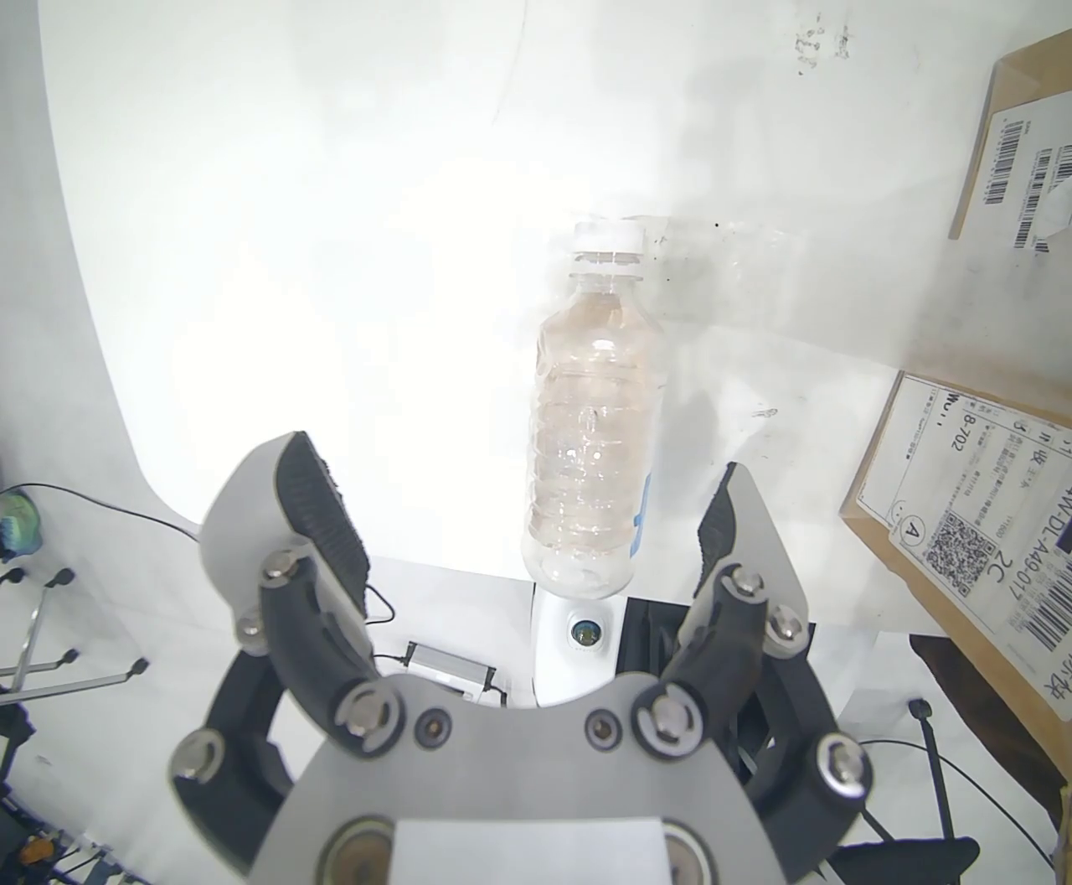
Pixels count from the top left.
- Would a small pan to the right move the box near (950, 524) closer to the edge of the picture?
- No.
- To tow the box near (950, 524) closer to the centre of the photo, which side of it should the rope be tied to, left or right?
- Left.
